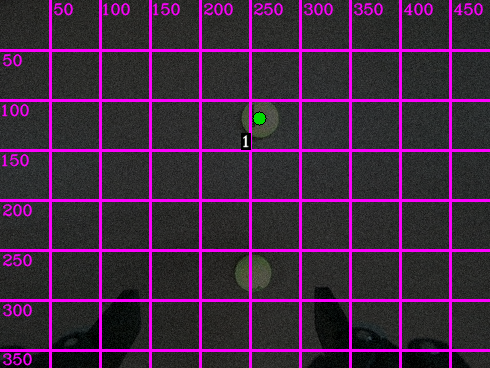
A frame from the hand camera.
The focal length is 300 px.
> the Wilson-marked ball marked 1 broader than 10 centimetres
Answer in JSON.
{"result": false}
